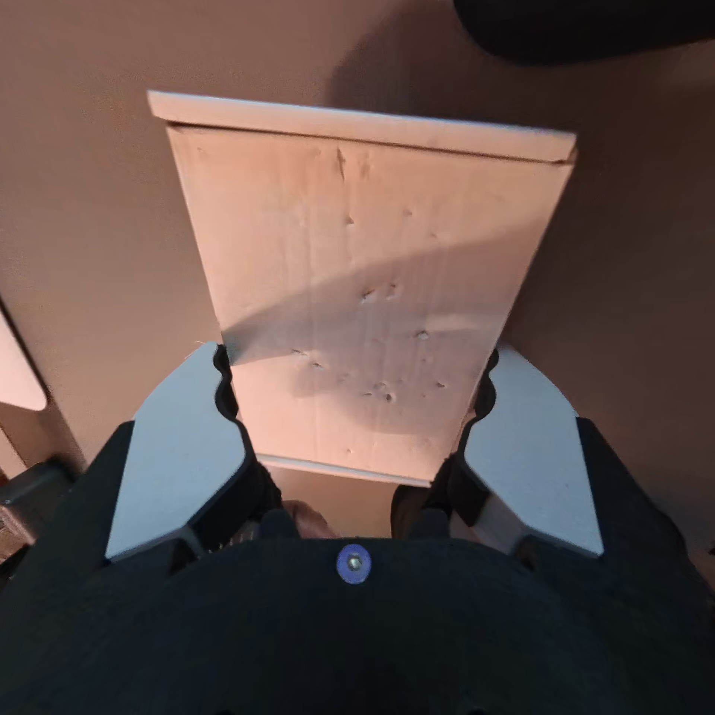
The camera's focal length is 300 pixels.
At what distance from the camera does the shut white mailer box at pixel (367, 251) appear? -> 9 centimeters
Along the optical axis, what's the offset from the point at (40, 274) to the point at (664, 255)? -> -11 centimeters
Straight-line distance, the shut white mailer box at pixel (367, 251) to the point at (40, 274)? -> 30 centimeters
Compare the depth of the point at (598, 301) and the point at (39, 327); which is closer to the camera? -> the point at (598, 301)
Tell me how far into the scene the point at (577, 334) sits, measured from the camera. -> 16 centimeters
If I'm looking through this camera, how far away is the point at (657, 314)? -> 14 centimeters
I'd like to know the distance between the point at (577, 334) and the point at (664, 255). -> 5 centimeters
